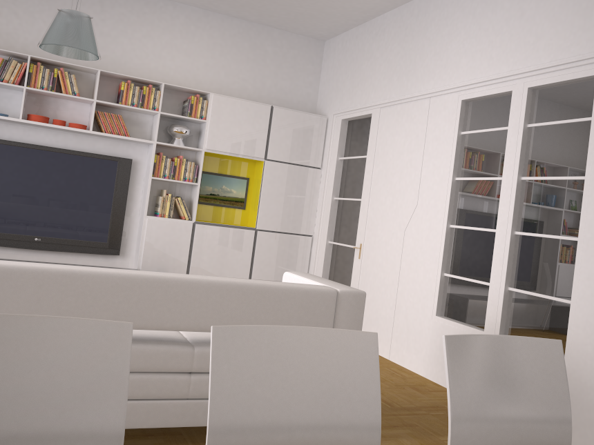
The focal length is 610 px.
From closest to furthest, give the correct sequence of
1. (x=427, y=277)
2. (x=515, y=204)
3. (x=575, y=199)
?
(x=575, y=199) < (x=515, y=204) < (x=427, y=277)

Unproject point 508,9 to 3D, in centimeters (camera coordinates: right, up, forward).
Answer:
(166, 168, 471)

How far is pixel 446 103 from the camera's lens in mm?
5322

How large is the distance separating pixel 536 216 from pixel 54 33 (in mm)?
3765

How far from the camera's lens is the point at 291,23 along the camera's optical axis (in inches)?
286

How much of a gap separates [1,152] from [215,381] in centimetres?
565

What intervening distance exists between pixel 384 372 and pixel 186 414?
252 centimetres

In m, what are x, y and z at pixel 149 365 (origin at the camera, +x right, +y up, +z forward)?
(-0.70, -0.68, 2.96)

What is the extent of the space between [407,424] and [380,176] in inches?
114

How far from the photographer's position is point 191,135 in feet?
23.3

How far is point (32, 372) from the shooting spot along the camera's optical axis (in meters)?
1.34

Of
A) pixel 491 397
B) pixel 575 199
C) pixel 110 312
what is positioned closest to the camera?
pixel 491 397

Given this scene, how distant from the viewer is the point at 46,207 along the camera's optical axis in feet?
21.2

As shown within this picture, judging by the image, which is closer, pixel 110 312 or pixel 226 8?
pixel 110 312

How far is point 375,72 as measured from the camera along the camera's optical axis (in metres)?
6.53

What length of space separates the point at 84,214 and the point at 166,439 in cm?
397

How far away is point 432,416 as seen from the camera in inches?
163

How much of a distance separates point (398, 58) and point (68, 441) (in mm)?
5467

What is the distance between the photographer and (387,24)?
21.0 ft

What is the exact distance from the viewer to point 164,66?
276 inches

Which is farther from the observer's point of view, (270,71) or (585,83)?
(270,71)

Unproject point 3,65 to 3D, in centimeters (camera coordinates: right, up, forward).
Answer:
(-291, 155, 608)

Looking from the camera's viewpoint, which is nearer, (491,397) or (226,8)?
(491,397)
